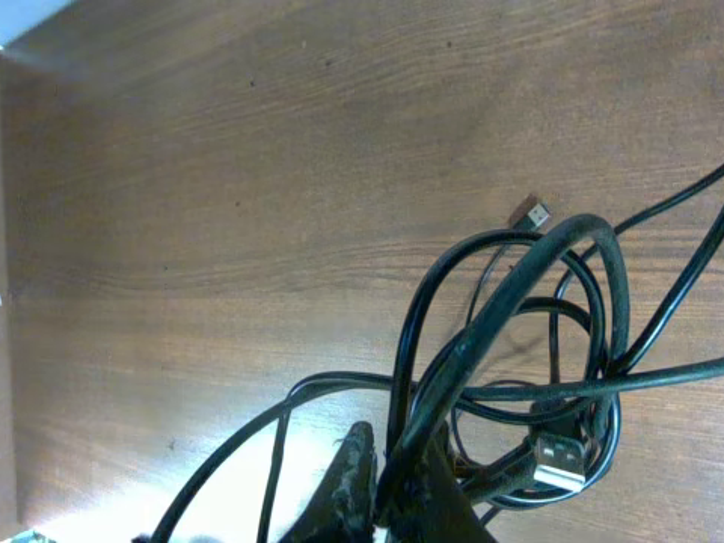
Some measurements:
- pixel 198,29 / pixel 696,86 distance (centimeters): 51.3
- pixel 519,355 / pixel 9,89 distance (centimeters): 94.1
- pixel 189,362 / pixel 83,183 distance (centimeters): 33.1
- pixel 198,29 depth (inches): 22.6
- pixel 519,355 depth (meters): 0.360
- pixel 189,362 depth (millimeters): 590
